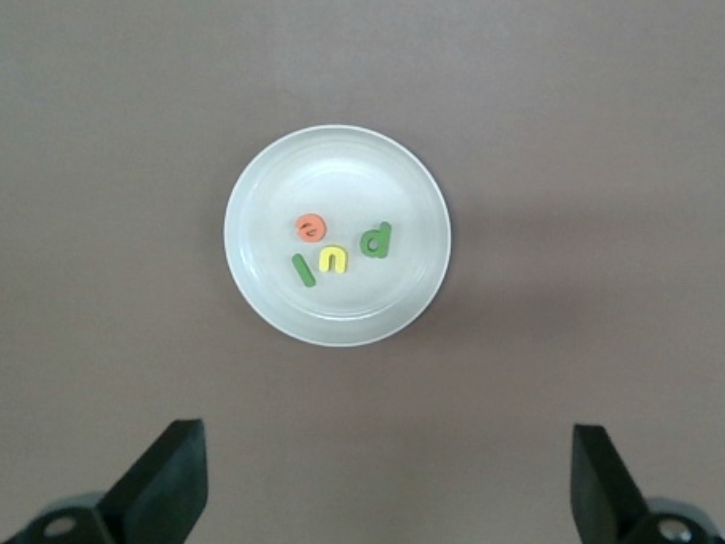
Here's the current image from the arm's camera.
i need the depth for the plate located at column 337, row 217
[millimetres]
~559 mm
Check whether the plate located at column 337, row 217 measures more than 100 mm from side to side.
yes
